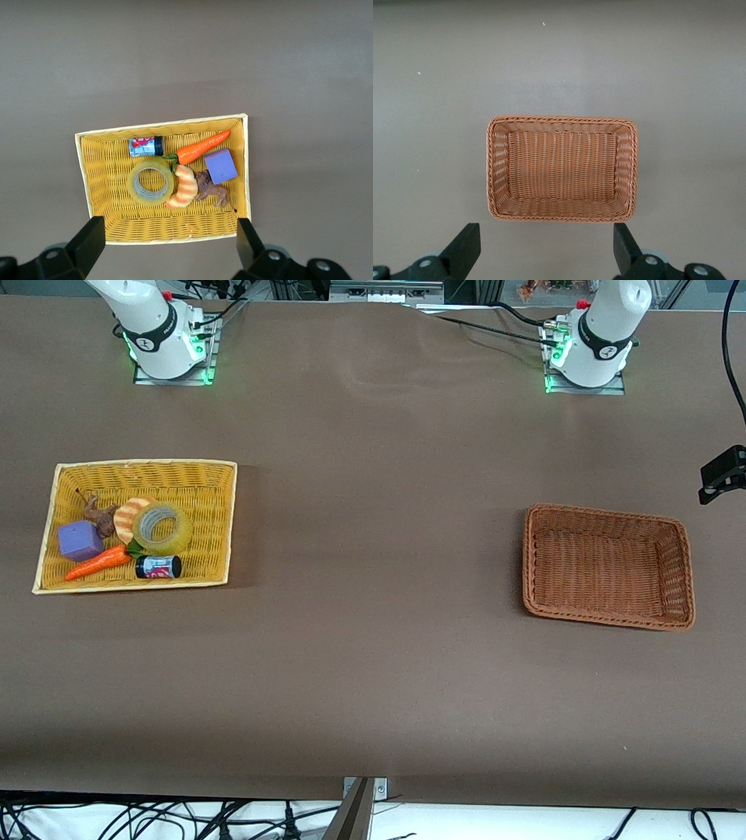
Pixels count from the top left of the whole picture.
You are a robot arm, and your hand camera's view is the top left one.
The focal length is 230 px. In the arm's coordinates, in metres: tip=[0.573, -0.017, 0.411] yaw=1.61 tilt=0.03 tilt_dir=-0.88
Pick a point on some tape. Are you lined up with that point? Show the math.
Tape: pixel (135, 182)
Going straight down, the gripper lands at: (186, 142)
Offset right in the picture: about -0.125 m
Offset up in the picture: about -0.089 m
Picture right, in the arm's axes = (cos(yaw), sin(yaw)) = (cos(1.61), sin(1.61)) = (-0.039, 0.999)
Picture up, in the arm's axes = (-sin(yaw), cos(yaw)) = (-0.999, -0.039)
Move = offset right * picture right + offset up * picture up = -0.125 * (-0.039, 0.999) + (-0.089) * (-0.999, -0.039) = (0.094, -0.121) m
Target = tip + move = (0.573, -0.017) + (0.094, -0.121) = (0.667, -0.138) m
Distance to move = sqrt(0.094^2 + (-0.121)^2) = 0.153 m
Lined up (within 0.02 m)? 0.153 >= 0.02, so no
